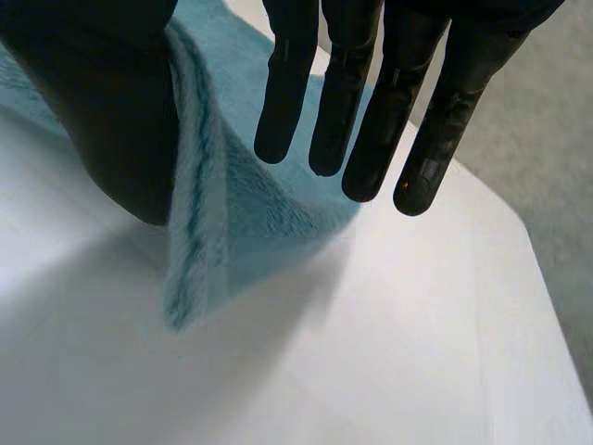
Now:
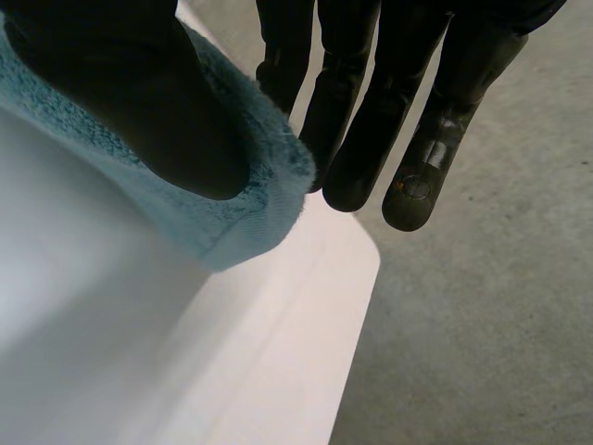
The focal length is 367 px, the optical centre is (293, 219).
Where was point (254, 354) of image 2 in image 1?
[477, 379]
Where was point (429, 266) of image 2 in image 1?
[591, 220]
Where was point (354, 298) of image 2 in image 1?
[528, 275]
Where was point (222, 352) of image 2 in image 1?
[442, 386]
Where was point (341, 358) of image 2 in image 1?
[561, 361]
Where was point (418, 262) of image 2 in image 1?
[574, 218]
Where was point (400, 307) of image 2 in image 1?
[554, 281]
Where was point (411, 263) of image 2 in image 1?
[564, 221]
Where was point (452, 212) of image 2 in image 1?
out of view
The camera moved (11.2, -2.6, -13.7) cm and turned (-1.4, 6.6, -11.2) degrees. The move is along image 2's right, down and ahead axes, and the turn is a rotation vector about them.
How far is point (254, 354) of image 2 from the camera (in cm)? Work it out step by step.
Same point in image 1: (477, 379)
Lens distortion: small
Corrected for the turn = (477, 379) rotated by (1.4, -6.6, 11.2) degrees = (394, 389)
Disparity in x = 394 − 254 = 140 px
Pixels from centre = 394 − 293 = 101 px
Depth = (focal length × move right − pixels from centre × move ahead) ÷ disparity = (367 × 11.2 − 101 × (-13.7)) ÷ 140 = (4110.4 − (-1383.7)) ÷ 140 = 5494.1 ÷ 140 = 39.2 cm
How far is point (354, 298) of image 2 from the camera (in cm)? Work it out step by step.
Same point in image 1: (528, 275)
Lens distortion: small
Corrected for the turn = (528, 275) rotated by (1.4, -6.6, 11.2) degrees = (458, 300)
Disparity in x = 458 − 354 = 104 px
Pixels from centre = 458 − 293 = 165 px
Depth = (focal length × move right − pixels from centre × move ahead) ÷ disparity = (367 × 11.2 − 165 × (-13.7)) ÷ 104 = (4110.4 − (-2260.5)) ÷ 104 = 6370.9 ÷ 104 = 61.3 cm
